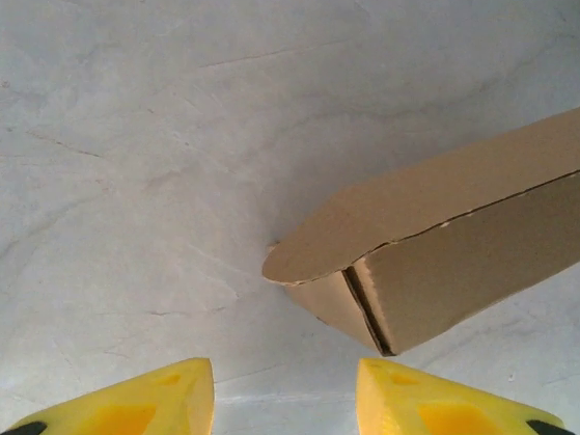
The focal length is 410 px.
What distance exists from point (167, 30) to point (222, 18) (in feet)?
0.112

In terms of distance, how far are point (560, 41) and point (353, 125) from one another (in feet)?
0.606

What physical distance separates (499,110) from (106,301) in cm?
30.4

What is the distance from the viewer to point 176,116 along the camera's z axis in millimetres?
246

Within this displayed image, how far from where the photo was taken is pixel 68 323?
9.37 inches

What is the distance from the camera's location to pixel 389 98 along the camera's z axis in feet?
0.926

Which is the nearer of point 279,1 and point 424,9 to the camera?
point 279,1

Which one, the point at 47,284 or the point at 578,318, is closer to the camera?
the point at 47,284

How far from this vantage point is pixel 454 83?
295 mm

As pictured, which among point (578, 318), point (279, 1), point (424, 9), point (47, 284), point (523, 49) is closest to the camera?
point (47, 284)

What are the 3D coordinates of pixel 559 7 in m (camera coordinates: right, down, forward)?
(0.205, -0.159, 0.313)

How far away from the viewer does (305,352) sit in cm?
27.9

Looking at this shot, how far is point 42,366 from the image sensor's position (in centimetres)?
23.6

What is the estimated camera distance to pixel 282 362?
10.85 inches

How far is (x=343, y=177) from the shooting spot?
27.8cm

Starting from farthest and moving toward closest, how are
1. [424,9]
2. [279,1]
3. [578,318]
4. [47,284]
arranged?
[578,318] → [424,9] → [279,1] → [47,284]

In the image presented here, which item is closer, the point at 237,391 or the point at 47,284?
the point at 47,284

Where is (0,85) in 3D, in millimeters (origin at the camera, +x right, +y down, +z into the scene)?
(-159, -72, 220)

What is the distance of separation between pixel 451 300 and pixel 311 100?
17.3cm

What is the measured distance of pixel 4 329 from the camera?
0.751ft

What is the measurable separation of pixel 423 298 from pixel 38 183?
0.215 meters

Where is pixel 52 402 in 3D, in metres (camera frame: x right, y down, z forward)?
(-0.143, 0.112, 0.238)

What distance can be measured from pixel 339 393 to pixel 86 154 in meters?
0.231
